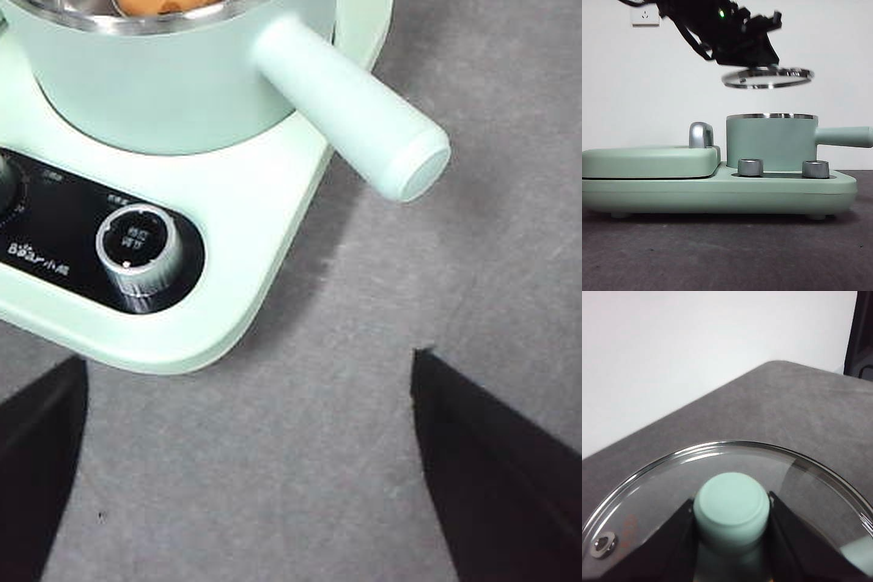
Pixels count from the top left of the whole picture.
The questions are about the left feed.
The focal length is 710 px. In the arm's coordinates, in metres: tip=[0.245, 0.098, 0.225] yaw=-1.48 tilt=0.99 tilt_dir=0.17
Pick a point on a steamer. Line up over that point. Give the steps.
Steamer: at (186, 54)
Spot straight below the gripper: (302, 571)
Gap right in the image ≈ -0.032 m
Gap up in the image ≈ 0.157 m
Image right, in the arm's axes = (cos(yaw), sin(yaw)) = (cos(-1.48), sin(-1.48)) = (0.091, -0.996)
Image up, in the arm's axes = (-sin(yaw), cos(yaw)) = (0.996, 0.091)
Move = gap right × image right + gap up × image up = -0.032 × (0.091, -0.996) + 0.157 × (0.996, 0.091) = (0.153, 0.046) m
Goal = tip + move = (0.245, 0.098) + (0.153, 0.046) = (0.398, 0.144) m
Length of the move = √(0.153² + 0.046²) = 0.160 m
Already lined up (within 0.02 m)? 0.160 ≥ 0.02, so no
